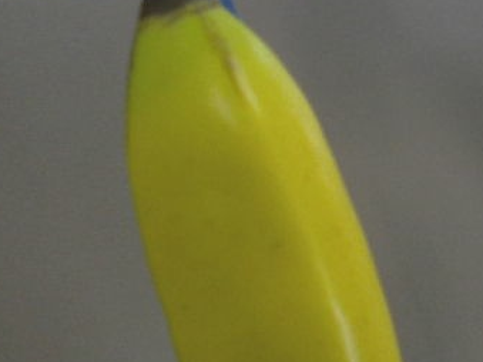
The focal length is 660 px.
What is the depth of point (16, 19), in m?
0.354
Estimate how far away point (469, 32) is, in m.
0.583
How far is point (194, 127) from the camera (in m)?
0.109
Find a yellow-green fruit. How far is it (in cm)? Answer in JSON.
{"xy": [262, 268], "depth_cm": 10.5}
